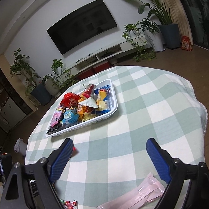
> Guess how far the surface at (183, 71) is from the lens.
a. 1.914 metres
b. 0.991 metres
b. 0.991 metres
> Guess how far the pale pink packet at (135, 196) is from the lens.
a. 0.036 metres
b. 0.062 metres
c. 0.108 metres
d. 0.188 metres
c. 0.108 metres
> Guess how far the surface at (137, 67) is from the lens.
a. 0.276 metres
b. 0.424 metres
b. 0.424 metres
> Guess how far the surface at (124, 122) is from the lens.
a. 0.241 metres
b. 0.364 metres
a. 0.241 metres
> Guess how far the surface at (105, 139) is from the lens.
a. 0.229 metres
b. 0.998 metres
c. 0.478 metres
a. 0.229 metres
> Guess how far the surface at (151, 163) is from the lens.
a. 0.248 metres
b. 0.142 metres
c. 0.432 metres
b. 0.142 metres
